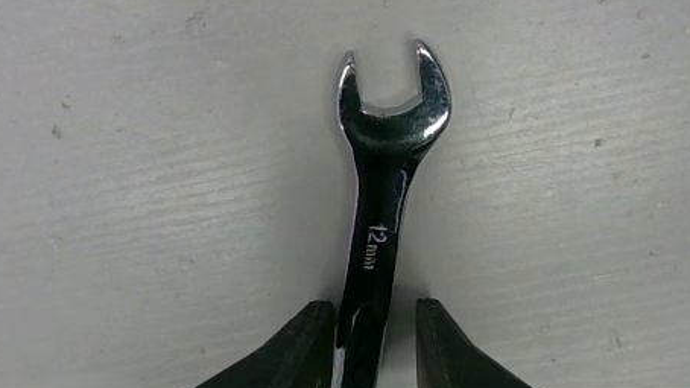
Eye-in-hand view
Distance from the claw tips to the wrench is estimated at five centimetres.
